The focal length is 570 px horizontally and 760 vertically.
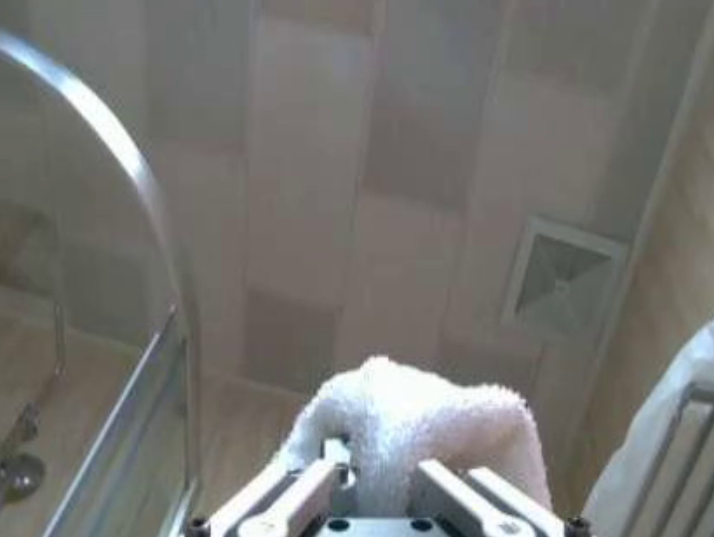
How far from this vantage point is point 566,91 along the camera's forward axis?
1364 mm

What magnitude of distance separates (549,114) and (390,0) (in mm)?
436

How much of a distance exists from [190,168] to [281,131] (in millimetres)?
279

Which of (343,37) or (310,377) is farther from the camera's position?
(310,377)

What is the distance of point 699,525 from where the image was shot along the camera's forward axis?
0.934 meters

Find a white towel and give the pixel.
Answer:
(410, 426)

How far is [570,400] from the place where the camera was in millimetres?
1695

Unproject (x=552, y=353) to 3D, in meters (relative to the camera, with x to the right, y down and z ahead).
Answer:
(0.562, 0.181, 1.642)

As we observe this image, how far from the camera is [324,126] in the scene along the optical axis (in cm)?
147.4

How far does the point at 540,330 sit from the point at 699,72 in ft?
2.031

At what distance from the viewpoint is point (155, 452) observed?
1.265 metres

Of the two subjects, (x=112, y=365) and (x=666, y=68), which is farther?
(x=112, y=365)

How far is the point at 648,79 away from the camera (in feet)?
4.360

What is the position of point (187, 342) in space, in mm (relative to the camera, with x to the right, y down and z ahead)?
(-400, 130, 1317)

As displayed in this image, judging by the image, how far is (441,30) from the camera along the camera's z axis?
53.03 inches

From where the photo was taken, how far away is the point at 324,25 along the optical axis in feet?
4.511

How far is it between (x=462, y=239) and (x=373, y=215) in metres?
0.246
